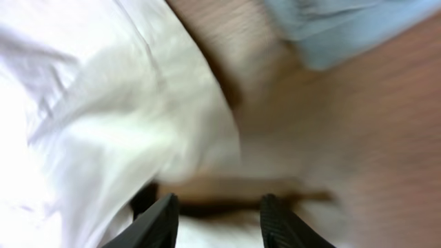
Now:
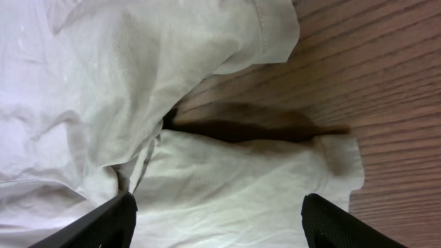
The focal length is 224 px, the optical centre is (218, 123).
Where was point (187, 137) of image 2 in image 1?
hidden
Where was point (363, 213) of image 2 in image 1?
out of view
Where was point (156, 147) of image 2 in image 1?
hidden
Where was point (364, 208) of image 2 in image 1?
out of view
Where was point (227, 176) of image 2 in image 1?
out of view
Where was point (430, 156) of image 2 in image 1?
[408, 217]
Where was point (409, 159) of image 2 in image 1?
[389, 221]
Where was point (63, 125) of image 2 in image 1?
[57, 210]
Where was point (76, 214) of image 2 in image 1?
out of view
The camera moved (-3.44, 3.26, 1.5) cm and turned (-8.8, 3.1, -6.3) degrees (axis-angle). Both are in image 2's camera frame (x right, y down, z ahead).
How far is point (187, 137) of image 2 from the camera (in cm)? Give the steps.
Same point in image 1: hidden, so can't triangulate
Depth ~ 18.9 cm
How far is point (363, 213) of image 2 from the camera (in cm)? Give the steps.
Same point in image 1: out of view, so can't triangulate
Depth ~ 20.1 cm
